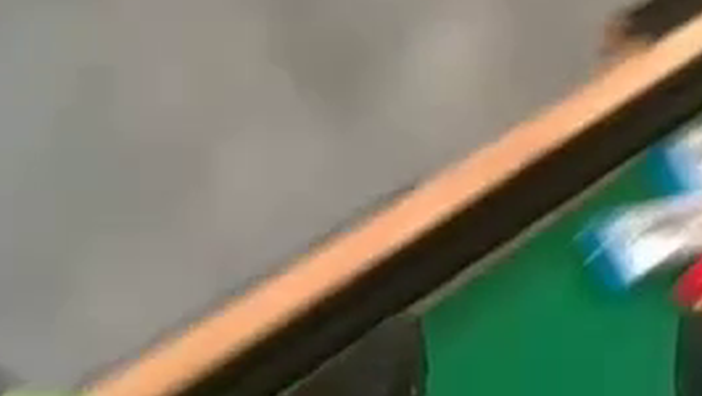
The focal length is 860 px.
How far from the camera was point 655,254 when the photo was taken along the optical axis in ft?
1.129

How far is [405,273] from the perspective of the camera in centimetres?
34.5

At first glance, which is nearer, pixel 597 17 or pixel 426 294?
pixel 426 294

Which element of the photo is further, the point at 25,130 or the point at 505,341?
the point at 25,130

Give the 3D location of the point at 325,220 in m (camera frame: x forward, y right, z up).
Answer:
(1.362, -0.034, -0.035)

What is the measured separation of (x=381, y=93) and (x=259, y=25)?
26.5 cm

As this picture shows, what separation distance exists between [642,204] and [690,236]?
29mm

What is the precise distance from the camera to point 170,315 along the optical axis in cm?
129.6

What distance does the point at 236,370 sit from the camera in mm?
326

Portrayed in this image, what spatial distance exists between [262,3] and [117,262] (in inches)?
21.69

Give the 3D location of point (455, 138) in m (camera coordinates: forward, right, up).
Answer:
(1.431, 0.179, 0.099)

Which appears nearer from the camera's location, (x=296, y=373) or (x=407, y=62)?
(x=296, y=373)

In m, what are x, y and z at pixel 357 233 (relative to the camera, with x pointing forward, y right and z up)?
(0.362, 0.004, -0.015)

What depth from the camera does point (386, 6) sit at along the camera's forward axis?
1588 millimetres

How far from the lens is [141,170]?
1429mm

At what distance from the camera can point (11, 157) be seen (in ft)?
4.768

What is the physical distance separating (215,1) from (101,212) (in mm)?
459

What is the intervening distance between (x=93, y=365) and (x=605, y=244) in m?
1.049

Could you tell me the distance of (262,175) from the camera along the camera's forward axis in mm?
1412

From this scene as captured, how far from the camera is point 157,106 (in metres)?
1.490

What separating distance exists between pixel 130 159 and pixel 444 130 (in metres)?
0.509
